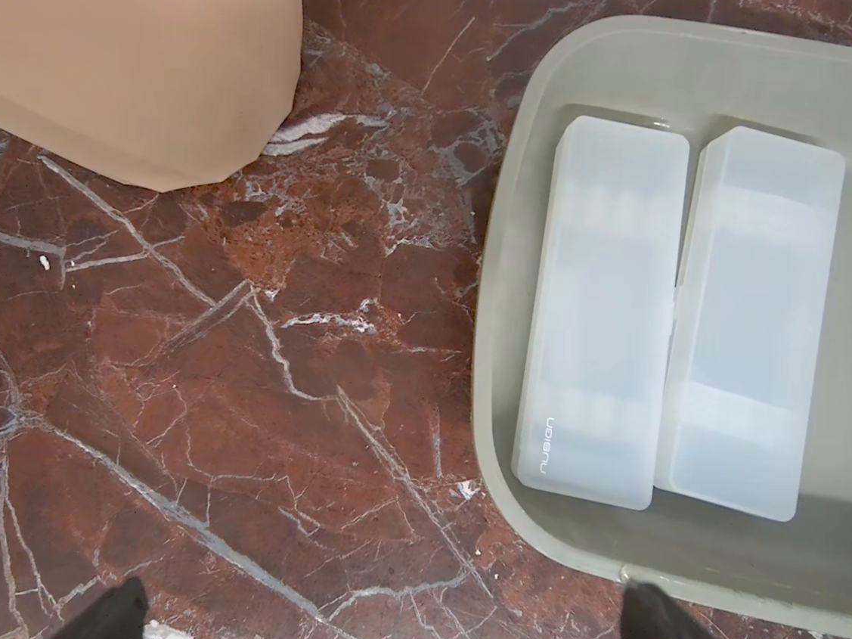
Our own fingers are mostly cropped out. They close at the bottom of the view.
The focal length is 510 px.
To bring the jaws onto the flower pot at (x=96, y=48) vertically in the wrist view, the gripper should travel 0.09 m up.
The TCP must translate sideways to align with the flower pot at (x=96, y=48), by 0.09 m left.
